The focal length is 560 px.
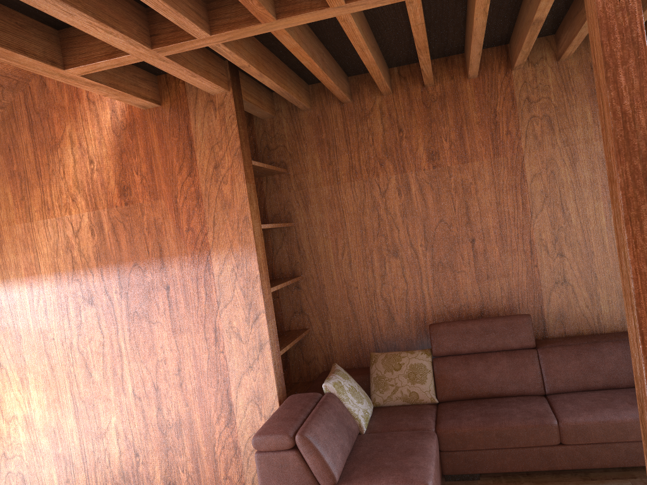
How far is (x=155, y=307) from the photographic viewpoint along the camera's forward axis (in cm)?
329

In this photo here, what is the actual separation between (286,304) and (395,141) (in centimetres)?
137

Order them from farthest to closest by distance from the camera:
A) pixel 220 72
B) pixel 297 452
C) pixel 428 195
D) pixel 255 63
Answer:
pixel 428 195, pixel 220 72, pixel 255 63, pixel 297 452

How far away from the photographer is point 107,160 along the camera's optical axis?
330cm

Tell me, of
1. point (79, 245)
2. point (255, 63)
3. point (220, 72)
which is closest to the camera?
point (255, 63)

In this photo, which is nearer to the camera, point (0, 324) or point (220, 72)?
point (220, 72)

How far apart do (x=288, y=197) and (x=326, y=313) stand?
0.86 meters

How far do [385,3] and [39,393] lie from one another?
3.06 metres

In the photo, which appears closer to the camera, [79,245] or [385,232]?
[79,245]

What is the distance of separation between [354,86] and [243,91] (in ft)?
2.76

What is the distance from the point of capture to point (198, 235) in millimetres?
3209

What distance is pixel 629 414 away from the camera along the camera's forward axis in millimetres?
2841

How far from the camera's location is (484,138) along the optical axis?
365 centimetres

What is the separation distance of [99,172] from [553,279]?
290 cm

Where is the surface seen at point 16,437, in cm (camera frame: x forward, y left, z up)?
(355, 200, -122)

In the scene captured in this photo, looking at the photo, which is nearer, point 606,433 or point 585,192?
point 606,433

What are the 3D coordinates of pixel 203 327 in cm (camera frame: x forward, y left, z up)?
(324, 75, -47)

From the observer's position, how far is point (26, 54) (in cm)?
221

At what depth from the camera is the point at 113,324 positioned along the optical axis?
3.36 metres

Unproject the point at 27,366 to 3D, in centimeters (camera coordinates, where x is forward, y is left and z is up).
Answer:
(350, 191, -76)

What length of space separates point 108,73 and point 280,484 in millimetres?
2127

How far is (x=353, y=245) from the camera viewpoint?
3.88 m

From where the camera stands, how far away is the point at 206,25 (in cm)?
223
